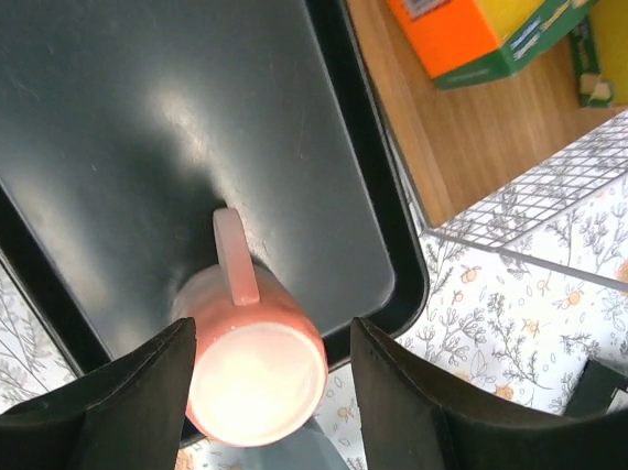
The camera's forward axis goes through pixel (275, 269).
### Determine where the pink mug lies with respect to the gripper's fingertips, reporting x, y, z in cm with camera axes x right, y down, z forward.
(-0.7, 3.6, 7.3)

